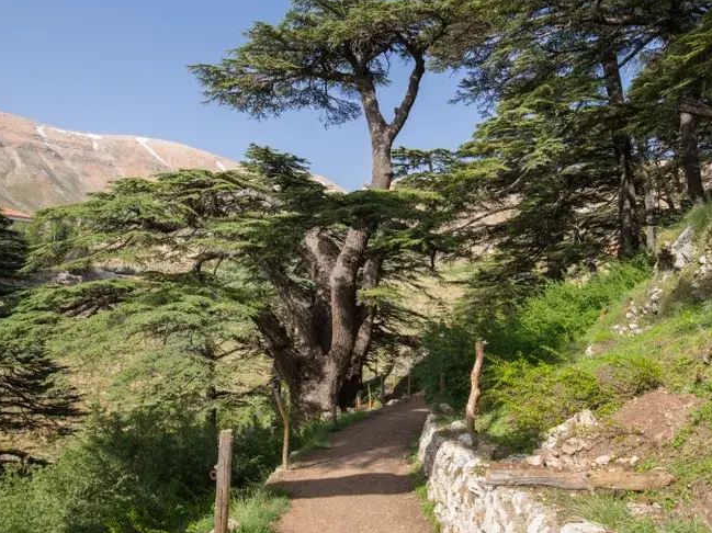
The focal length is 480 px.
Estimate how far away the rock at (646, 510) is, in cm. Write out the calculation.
Edge pixels: (626, 508), (662, 509)
True size: about 27.2 cm
Apparent size = sqrt((662 - 626)^2 + (509 - 508)^2) = 36 px
Depth = focal length * true size / apparent size = 480 * 27.2 / 36 = 362.7 cm
